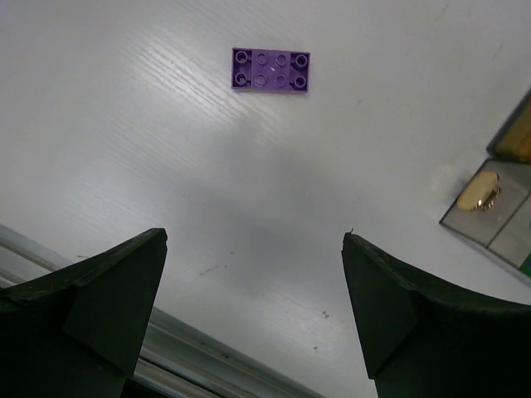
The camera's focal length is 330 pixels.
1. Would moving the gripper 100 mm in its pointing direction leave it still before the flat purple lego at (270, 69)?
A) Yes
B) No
A
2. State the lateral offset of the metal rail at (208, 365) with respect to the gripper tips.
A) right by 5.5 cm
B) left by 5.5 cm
B
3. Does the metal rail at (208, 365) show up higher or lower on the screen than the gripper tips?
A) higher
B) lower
B
